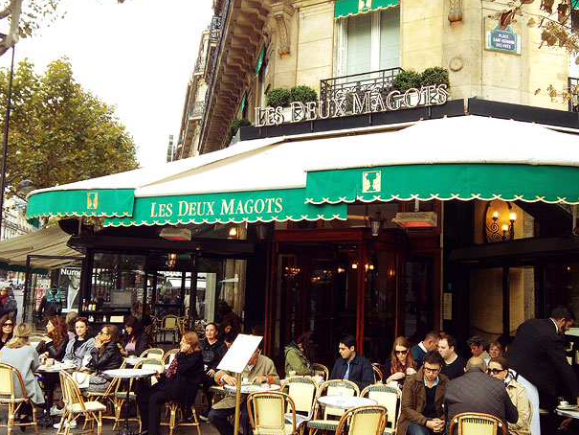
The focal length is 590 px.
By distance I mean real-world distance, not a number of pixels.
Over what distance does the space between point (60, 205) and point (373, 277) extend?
5111 millimetres

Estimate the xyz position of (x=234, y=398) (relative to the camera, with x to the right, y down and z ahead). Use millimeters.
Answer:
(-647, 2142, 6980)

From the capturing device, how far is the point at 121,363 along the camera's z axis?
27.2ft

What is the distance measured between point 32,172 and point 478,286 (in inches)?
812

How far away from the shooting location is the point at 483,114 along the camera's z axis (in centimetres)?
954

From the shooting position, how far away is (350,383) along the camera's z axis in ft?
22.8

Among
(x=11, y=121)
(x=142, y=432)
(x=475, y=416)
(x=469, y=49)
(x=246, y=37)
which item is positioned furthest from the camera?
(x=11, y=121)

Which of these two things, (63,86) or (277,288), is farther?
(63,86)

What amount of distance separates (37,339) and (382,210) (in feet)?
20.8

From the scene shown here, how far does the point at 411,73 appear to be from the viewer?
10.2m

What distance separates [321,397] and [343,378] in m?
0.95

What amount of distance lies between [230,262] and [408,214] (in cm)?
666

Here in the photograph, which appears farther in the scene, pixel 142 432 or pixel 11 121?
pixel 11 121

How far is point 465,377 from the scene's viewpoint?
18.3ft

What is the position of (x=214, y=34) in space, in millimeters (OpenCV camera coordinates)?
(-3164, -7775, 25190)

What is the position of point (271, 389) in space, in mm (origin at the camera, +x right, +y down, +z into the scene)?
(-216, 2045, 6993)

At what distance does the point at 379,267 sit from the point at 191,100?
35.6m

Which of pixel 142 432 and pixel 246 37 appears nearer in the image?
pixel 142 432

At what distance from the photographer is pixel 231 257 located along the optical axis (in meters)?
12.6

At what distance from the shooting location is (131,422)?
832 cm

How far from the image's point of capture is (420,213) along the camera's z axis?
30.5 feet

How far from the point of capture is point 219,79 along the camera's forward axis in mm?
18606

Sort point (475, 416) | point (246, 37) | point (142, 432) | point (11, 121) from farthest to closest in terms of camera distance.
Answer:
point (11, 121)
point (246, 37)
point (142, 432)
point (475, 416)
